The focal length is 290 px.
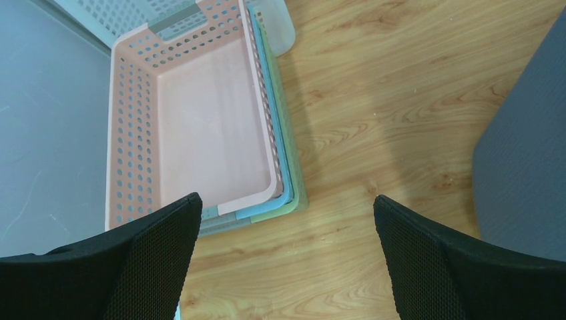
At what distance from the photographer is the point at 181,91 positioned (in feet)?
1.50

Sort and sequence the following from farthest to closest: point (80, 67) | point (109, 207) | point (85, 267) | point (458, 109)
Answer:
1. point (80, 67)
2. point (458, 109)
3. point (109, 207)
4. point (85, 267)

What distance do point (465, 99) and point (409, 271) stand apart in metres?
0.36

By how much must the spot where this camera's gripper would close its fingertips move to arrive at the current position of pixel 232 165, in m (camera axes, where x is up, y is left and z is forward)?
(0.016, 0.074, 0.238)

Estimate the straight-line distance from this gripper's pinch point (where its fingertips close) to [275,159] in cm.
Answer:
14.4

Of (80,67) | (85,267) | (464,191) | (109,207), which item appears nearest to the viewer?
(85,267)

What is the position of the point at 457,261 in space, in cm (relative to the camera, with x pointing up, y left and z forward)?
(-2.6, -4.5, 7.5)

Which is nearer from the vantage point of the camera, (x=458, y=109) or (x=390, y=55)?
(x=458, y=109)

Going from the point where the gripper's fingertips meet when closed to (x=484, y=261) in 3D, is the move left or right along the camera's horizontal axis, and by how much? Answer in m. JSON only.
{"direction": "right", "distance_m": 0.046}

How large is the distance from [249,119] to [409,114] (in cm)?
22.4

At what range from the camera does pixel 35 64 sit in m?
0.41

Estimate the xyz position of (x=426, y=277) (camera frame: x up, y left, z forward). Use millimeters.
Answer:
(-37, -45, 93)

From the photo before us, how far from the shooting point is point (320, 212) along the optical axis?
403 millimetres

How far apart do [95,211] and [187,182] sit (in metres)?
0.15

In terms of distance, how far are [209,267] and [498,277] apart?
42.9 centimetres

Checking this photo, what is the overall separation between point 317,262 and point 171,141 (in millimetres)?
275

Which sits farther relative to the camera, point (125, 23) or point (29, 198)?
point (125, 23)

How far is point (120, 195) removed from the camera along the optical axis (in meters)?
0.34

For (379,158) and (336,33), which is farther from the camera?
(336,33)

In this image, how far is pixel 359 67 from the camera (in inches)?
17.63

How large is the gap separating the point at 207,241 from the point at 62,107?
11.70 inches

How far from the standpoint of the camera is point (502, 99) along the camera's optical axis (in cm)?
36.7

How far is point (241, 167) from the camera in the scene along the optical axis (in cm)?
38.1

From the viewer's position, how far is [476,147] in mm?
347

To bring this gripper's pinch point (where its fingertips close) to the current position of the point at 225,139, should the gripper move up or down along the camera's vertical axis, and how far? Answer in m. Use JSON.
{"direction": "up", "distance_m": 0.051}

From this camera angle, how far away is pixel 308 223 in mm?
404

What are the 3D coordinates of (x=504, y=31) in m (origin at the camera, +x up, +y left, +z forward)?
(0.180, -0.297, 0.391)
